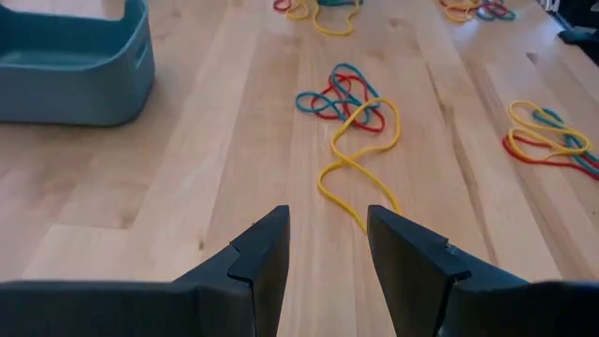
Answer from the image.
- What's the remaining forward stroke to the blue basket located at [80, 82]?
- about 101 millimeters
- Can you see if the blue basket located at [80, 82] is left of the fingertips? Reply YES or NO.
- YES
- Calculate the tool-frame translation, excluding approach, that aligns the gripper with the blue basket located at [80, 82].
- left: 151 millimeters, then up: 44 millimeters
